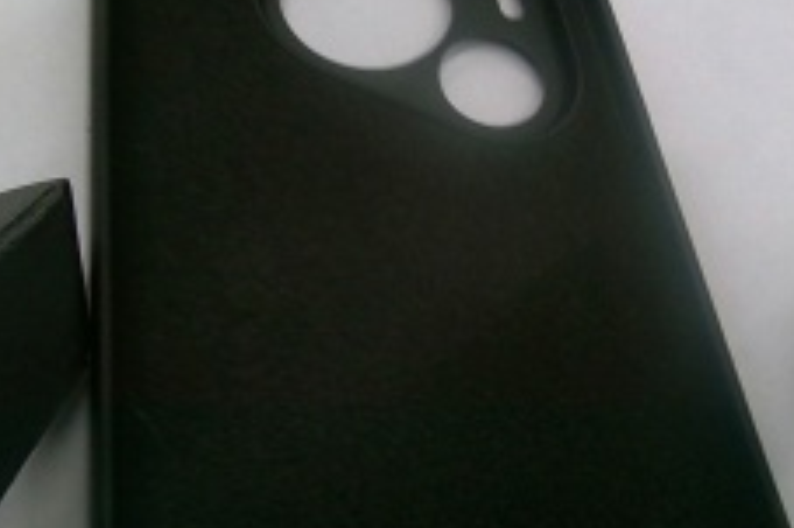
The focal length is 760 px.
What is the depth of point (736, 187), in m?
0.123
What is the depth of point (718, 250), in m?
0.117
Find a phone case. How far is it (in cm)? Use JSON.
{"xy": [421, 414], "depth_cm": 9.9}
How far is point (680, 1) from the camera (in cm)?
14.0
